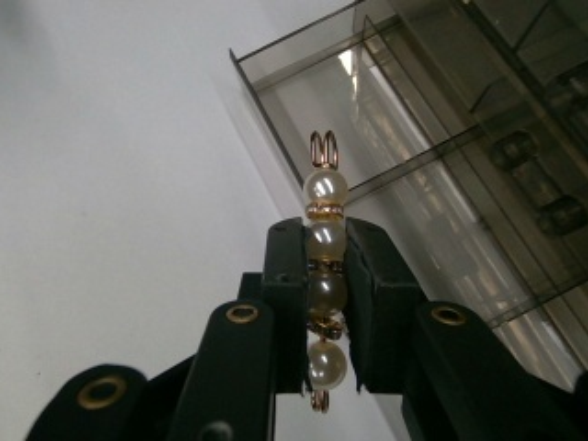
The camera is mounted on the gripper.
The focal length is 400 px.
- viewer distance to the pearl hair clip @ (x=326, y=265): 0.091 meters
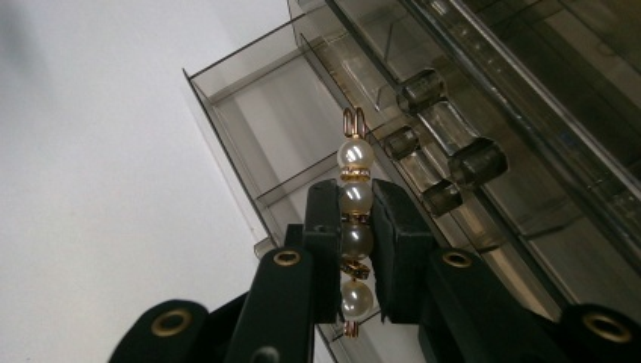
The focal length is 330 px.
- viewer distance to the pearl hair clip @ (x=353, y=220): 0.091 meters
